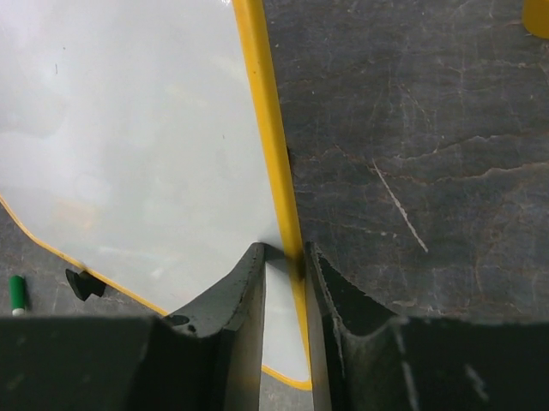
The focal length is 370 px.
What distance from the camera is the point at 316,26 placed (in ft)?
0.968

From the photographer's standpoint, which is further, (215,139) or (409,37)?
(409,37)

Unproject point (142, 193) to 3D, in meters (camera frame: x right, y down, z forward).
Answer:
(-0.063, -0.006, 0.179)

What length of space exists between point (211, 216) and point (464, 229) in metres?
0.144

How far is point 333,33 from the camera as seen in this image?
28.5 cm

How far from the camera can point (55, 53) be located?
15.7 cm

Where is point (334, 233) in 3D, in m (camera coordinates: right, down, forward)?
(0.040, 0.019, 0.245)

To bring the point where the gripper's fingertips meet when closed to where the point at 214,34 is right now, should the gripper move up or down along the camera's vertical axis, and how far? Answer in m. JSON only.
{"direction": "up", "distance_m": 0.065}

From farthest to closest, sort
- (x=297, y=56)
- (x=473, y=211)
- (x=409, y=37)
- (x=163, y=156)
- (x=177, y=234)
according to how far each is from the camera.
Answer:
(x=297, y=56)
(x=409, y=37)
(x=473, y=211)
(x=177, y=234)
(x=163, y=156)

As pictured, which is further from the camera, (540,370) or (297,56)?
(297,56)

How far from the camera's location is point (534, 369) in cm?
3.1

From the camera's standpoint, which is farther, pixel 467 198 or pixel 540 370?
pixel 467 198

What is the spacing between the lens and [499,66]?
8.57 inches

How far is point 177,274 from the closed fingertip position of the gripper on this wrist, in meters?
0.086

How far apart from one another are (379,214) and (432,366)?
0.686 feet

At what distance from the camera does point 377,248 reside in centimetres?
22.9

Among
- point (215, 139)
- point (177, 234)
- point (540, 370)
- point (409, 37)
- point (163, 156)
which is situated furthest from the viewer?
point (409, 37)

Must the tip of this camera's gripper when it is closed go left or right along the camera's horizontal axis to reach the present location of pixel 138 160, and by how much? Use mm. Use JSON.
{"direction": "left", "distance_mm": 64}

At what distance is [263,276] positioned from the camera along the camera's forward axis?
4.66 inches

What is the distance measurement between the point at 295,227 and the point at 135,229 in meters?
0.115

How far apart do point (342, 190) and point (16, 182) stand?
253 millimetres

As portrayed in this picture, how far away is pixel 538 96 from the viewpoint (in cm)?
20.3

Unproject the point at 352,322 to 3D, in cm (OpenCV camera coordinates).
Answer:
(1.5, 2.3, 7.1)

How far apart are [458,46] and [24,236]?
1.550 ft

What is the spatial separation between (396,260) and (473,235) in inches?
1.78

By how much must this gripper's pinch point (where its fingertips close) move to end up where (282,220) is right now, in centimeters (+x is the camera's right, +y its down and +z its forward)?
(-0.2, -1.2, -2.0)

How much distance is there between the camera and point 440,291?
8.07 inches
